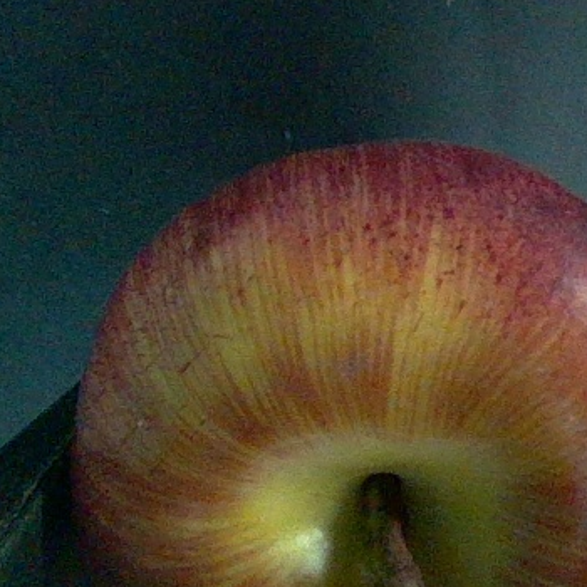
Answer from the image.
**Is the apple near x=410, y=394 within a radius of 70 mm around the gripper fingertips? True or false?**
true

